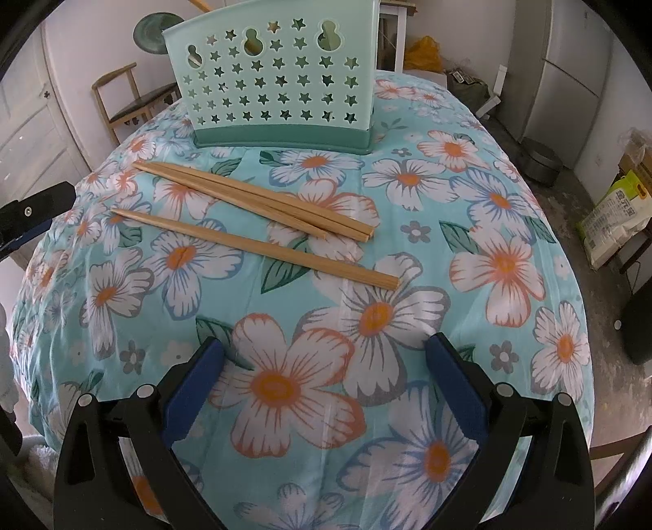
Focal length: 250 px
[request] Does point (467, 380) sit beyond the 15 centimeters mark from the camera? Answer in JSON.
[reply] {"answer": false}
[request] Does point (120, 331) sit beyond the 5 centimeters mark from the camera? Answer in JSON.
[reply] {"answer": true}
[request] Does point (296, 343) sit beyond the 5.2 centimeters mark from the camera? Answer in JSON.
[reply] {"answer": true}
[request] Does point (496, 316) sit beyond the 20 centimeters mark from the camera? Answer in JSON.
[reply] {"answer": false}
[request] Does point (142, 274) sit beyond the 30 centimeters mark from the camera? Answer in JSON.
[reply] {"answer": false}
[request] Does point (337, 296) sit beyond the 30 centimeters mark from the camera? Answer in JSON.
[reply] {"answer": false}
